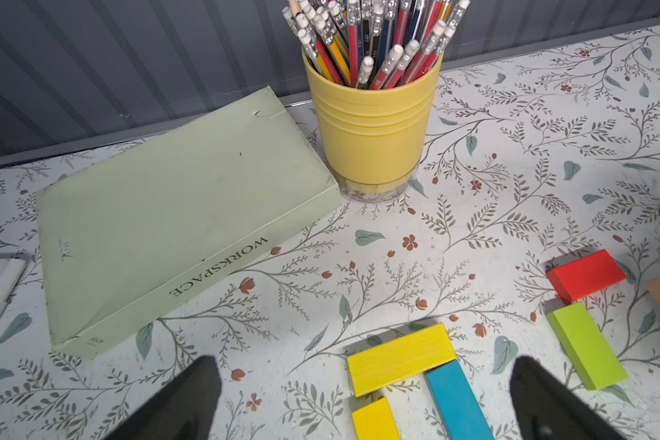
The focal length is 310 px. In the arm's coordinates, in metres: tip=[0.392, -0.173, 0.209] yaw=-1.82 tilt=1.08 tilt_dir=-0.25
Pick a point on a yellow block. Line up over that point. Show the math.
Yellow block: pixel (423, 350)
Spot straight below the gripper: (366, 405)
Gap right in the image ≈ 0.049 m
Gap up in the image ≈ 0.036 m
Image right, in the arm's axes = (cos(yaw), sin(yaw)) = (cos(-1.82), sin(-1.82)) = (-0.247, -0.969)
Image up, in the arm's axes = (-sin(yaw), cos(yaw)) = (0.969, -0.247)
Move = gap right × image right + gap up × image up = 0.049 × (-0.247, -0.969) + 0.036 × (0.969, -0.247) = (0.023, -0.056) m
Goal = tip + move = (0.392, -0.173) + (0.023, -0.056) = (0.415, -0.229) m
Length of the move = √(0.023² + (-0.056)²) = 0.061 m
Lined up already (within 0.02 m)? 0.061 ≥ 0.02, so no
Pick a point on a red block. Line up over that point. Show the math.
Red block: pixel (590, 274)
Spot straight below the gripper: (366, 405)
Gap right in the image ≈ 0.213 m
Gap up in the image ≈ 0.095 m
Image right, in the arm's axes = (cos(yaw), sin(yaw)) = (cos(-1.82), sin(-1.82)) = (-0.247, -0.969)
Image up, in the arm's axes = (-sin(yaw), cos(yaw)) = (0.969, -0.247)
Move = gap right × image right + gap up × image up = 0.213 × (-0.247, -0.969) + 0.095 × (0.969, -0.247) = (0.039, -0.230) m
Goal = tip + move = (0.392, -0.173) + (0.039, -0.230) = (0.431, -0.403) m
Length of the move = √(0.039² + (-0.230)²) = 0.233 m
Lined up already (within 0.02 m)? 0.233 ≥ 0.02, so no
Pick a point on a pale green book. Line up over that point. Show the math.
Pale green book: pixel (157, 220)
Spot straight below the gripper: (366, 405)
Gap right in the image ≈ -0.205 m
Gap up in the image ≈ 0.144 m
Image right, in the arm's axes = (cos(yaw), sin(yaw)) = (cos(-1.82), sin(-1.82)) = (-0.247, -0.969)
Image up, in the arm's axes = (-sin(yaw), cos(yaw)) = (0.969, -0.247)
Move = gap right × image right + gap up × image up = -0.205 × (-0.247, -0.969) + 0.144 × (0.969, -0.247) = (0.190, 0.163) m
Goal = tip + move = (0.392, -0.173) + (0.190, 0.163) = (0.582, -0.010) m
Length of the move = √(0.190² + 0.163²) = 0.250 m
Lined up already (within 0.02 m)? 0.250 ≥ 0.02, so no
